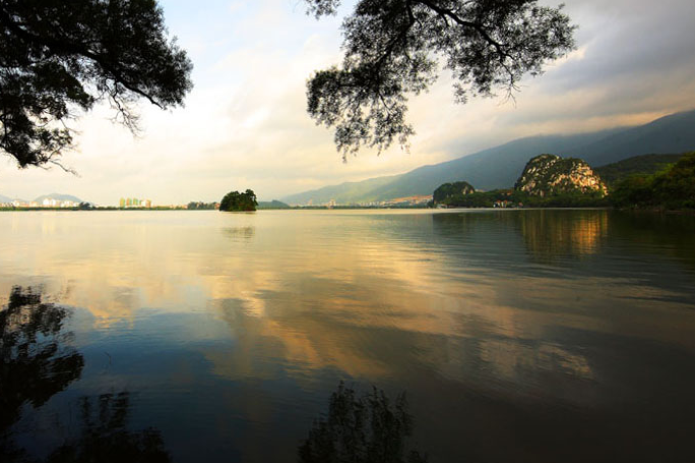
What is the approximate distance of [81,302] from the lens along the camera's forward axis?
38.4 feet

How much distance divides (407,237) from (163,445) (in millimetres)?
37750

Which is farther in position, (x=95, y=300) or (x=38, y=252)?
(x=38, y=252)

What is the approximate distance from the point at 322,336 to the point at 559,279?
12.2 meters

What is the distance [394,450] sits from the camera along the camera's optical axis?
177 inches

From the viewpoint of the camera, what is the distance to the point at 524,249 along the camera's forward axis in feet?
90.1

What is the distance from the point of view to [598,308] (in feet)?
36.9

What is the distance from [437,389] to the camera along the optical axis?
6.09m

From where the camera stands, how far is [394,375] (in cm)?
661

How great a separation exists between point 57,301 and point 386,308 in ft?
35.4

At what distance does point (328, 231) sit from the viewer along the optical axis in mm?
53620

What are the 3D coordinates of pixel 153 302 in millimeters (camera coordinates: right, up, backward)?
(-6462, -2369, -11993)

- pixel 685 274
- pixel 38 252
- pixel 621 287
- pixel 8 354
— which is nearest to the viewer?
pixel 8 354

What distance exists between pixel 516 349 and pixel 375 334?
3.11 meters

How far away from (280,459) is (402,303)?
27.1ft

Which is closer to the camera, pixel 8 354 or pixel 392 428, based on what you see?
pixel 392 428

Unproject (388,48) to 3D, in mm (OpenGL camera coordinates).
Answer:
(1150, 5132, -10065)

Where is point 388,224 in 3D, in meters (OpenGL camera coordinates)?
(8.28, 1.48, -73.72)

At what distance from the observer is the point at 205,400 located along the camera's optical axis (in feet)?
18.4

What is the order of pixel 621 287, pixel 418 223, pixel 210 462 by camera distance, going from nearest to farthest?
pixel 210 462 < pixel 621 287 < pixel 418 223

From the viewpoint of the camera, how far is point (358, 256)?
80.3 feet

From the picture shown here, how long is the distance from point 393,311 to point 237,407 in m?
6.57

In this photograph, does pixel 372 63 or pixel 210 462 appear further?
pixel 372 63
